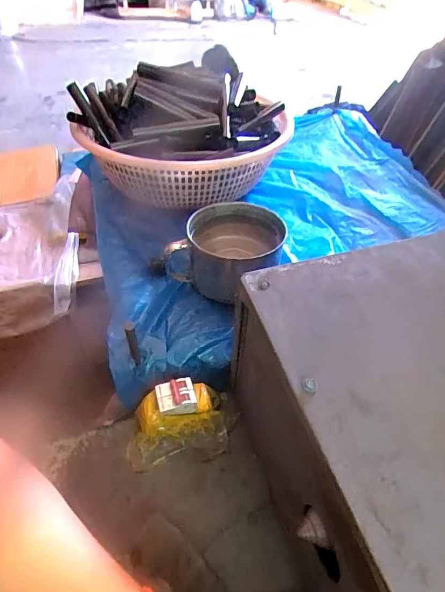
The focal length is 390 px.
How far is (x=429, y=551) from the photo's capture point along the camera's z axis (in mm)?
226

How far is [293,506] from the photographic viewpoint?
0.370 meters

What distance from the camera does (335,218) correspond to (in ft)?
2.295

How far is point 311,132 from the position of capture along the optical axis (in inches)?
36.38

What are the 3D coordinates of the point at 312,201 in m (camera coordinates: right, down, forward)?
(0.169, -0.178, 0.729)

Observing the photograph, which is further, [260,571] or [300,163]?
[300,163]

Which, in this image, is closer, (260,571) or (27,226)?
(260,571)

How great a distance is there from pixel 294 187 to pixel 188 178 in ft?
0.784

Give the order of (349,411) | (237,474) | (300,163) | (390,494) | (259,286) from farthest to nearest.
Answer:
(300,163) → (237,474) → (259,286) → (349,411) → (390,494)

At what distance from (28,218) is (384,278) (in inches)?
51.24

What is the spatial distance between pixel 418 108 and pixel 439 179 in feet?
0.739

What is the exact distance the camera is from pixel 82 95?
2.127 ft

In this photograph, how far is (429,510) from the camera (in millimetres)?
240

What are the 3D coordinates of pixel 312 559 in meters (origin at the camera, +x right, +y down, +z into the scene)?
(0.093, 0.273, 0.401)

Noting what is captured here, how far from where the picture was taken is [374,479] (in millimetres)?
253

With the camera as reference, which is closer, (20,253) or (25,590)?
(25,590)

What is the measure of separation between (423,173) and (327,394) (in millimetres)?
995

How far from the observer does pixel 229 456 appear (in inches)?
18.78

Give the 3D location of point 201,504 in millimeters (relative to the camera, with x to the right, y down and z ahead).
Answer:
(-24, 240, 446)

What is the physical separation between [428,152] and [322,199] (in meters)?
0.489

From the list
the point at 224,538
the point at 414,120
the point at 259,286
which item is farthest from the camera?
the point at 414,120

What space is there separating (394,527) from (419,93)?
97.9 cm

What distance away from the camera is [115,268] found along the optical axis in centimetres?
62.1
